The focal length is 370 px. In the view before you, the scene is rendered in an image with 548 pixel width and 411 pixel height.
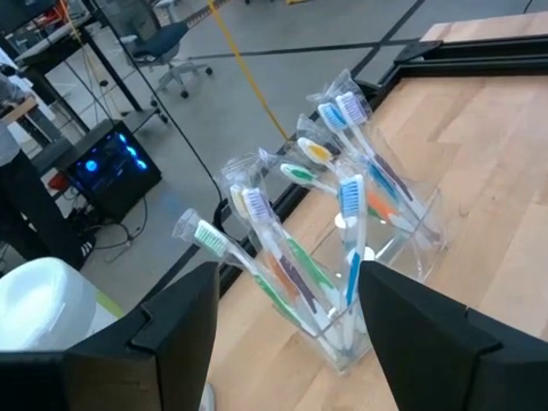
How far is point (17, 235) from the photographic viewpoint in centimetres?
196.2

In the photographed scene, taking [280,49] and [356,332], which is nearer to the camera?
[356,332]

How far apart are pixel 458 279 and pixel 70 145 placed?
2.360 m

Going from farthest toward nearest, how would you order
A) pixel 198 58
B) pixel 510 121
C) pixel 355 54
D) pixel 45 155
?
pixel 198 58
pixel 355 54
pixel 45 155
pixel 510 121

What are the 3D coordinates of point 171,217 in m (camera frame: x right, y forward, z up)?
(-0.595, 2.109, -0.069)

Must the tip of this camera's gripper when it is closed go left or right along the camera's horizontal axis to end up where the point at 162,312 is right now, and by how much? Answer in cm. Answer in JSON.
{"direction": "left", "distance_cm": 2.6}

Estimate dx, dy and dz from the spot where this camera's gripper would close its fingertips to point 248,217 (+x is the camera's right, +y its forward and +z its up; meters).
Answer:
(-0.024, 0.177, 0.011)

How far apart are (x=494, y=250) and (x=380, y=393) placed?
0.178 metres

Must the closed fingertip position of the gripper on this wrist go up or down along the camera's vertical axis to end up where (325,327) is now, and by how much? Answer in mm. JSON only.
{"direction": "down", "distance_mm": 82}

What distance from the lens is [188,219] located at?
29.5cm

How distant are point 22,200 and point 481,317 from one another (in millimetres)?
2246

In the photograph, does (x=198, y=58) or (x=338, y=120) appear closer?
(x=338, y=120)

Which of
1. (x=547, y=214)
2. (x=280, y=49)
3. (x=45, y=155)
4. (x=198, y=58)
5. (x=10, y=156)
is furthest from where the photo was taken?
(x=198, y=58)

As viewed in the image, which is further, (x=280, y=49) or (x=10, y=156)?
(x=280, y=49)

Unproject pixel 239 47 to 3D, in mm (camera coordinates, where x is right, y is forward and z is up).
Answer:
(-361, 3741, 1604)

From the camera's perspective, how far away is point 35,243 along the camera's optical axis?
6.705 feet

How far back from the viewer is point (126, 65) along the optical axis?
10.806 ft

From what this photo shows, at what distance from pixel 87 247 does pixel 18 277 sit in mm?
2219

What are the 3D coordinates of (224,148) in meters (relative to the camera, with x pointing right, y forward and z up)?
(-0.333, 2.433, 0.373)

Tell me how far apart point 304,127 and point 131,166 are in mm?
2227

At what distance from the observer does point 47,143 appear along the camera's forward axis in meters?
2.347

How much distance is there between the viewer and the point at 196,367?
0.081 metres

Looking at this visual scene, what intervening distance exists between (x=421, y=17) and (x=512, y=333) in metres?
3.045

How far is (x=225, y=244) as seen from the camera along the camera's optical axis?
0.300m

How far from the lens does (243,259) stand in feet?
1.007

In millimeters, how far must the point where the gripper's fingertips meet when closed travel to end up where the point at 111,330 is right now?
56

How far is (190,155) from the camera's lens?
2.558 meters
